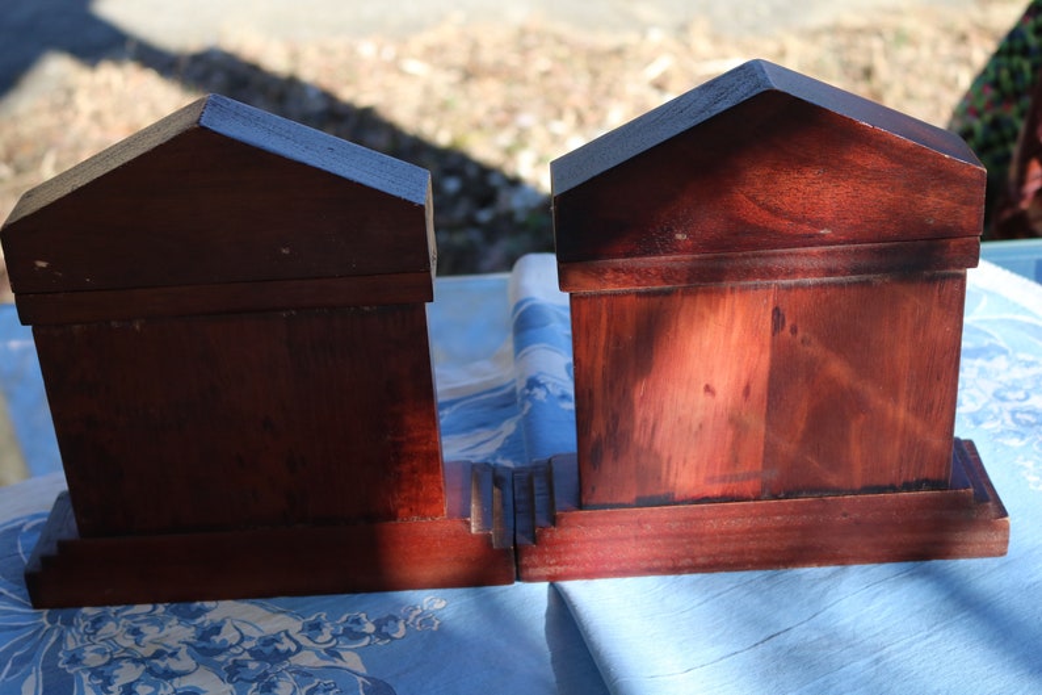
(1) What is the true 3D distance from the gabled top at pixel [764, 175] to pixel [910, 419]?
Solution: about 110 millimeters
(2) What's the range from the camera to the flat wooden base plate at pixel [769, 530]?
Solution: about 615 millimeters
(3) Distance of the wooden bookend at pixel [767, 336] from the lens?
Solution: about 590 millimeters
